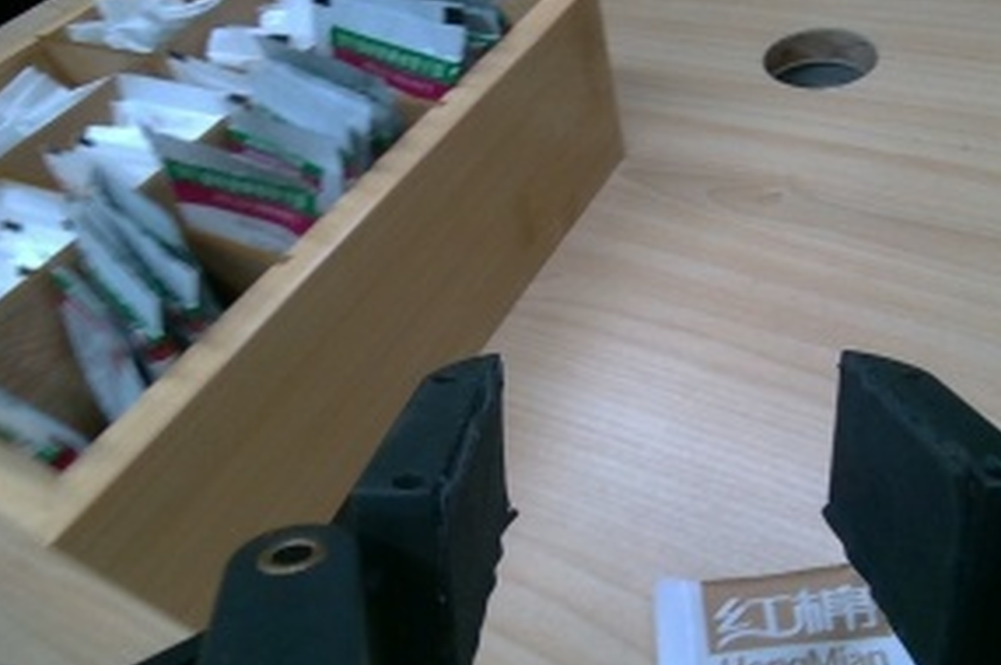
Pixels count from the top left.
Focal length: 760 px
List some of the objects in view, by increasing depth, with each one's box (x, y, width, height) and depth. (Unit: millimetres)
1. green white tea bag: [49, 266, 98, 154]; 194 mm
2. green white tea bag: [150, 133, 172, 119]; 211 mm
3. green white tea bag: [224, 112, 122, 98]; 227 mm

